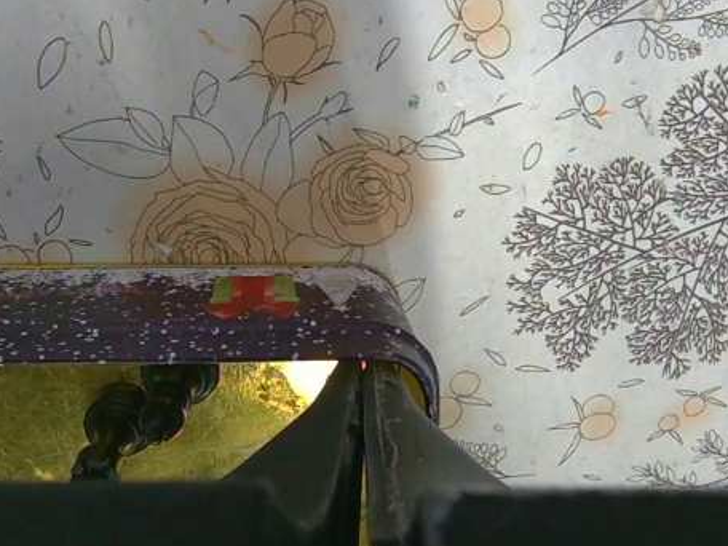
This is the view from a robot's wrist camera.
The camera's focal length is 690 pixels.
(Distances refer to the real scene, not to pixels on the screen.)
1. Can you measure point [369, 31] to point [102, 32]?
Somewhere around 6.1 cm.
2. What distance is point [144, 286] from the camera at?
Around 15.7 cm.
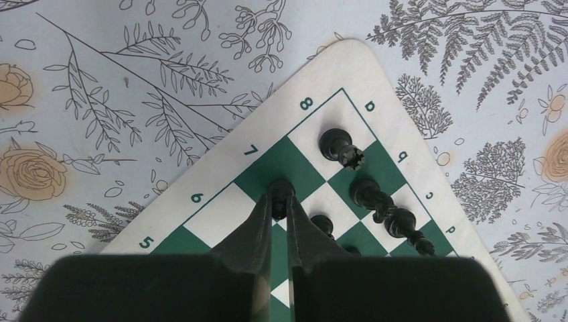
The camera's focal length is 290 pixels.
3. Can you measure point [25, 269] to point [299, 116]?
Somewhere around 16.2 cm.
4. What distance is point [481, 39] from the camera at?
Around 15.5 cm.
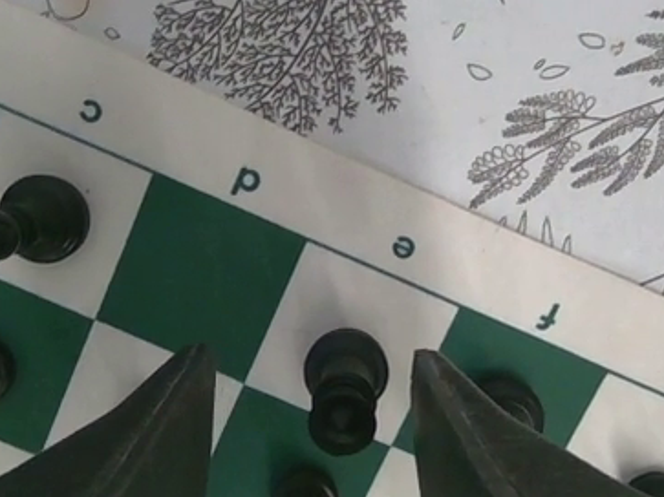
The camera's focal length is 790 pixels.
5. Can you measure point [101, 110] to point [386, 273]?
Somewhere around 7.2 cm.
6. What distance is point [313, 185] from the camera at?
Around 17.4 cm.
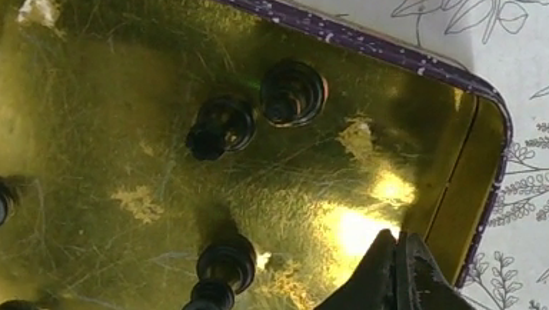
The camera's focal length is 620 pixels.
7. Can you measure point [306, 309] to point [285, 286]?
Somewhere around 1.1 cm.
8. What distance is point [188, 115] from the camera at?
Around 20.1 cm.
